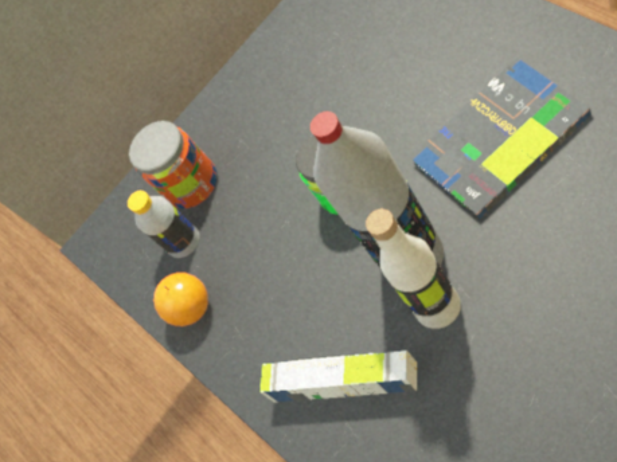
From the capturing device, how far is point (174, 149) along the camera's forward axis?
51.46 inches

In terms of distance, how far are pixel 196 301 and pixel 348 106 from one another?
37.0 cm

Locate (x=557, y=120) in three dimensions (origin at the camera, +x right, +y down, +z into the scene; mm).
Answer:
(327, -146, 1197)

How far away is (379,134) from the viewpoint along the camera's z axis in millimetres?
1320

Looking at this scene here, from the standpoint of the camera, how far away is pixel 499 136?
4.005 ft

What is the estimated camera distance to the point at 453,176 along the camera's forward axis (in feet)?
4.001

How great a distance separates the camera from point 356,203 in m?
1.008

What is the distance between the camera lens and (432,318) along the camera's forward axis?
3.659ft

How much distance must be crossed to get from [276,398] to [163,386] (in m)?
1.127

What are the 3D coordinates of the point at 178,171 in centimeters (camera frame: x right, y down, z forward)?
(-18.5, -8.4, 132.1)

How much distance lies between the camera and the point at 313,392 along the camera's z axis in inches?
44.86

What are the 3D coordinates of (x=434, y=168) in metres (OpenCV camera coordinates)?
(0.171, -0.085, 1.237)

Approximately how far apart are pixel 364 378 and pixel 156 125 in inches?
19.68

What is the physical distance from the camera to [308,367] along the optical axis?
44.79 inches

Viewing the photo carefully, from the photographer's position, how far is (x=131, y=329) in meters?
2.358

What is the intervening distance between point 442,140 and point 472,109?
0.196ft
